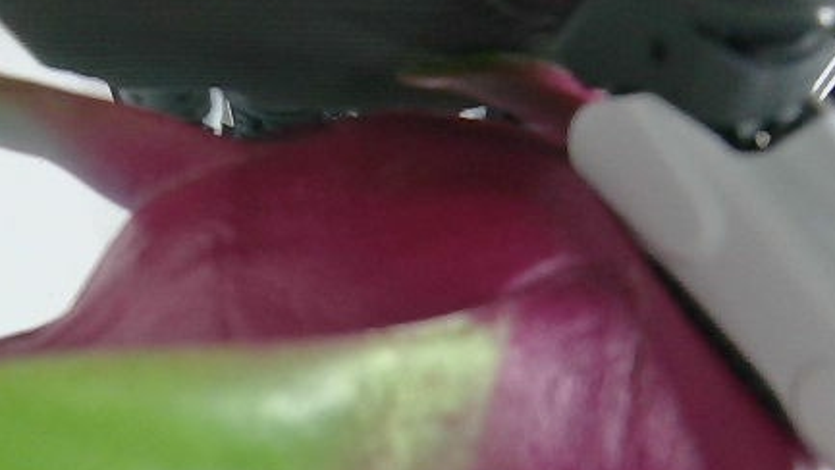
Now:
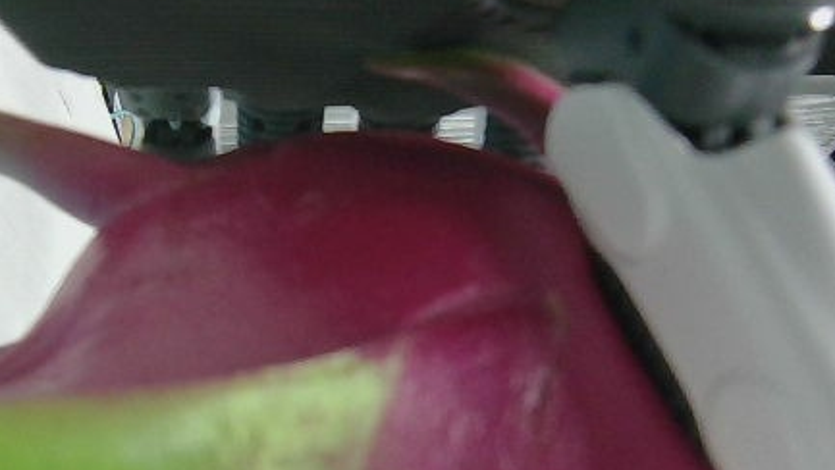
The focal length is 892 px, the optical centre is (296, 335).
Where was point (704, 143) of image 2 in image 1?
moved
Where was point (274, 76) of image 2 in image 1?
on the gripper
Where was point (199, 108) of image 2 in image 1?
on the gripper
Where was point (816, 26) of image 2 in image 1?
on the gripper
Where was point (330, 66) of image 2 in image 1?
on the gripper
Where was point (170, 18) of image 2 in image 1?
on the gripper
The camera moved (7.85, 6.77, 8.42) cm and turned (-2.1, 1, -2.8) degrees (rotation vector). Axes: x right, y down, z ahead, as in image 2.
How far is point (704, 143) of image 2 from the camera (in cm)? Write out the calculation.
In image 1: it moved, so can't triangulate
Depth by eye ≈ 8.4 cm
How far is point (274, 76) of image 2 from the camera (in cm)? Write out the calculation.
In image 1: it moves with the camera, so can't triangulate
Depth by eye ≈ 10.8 cm
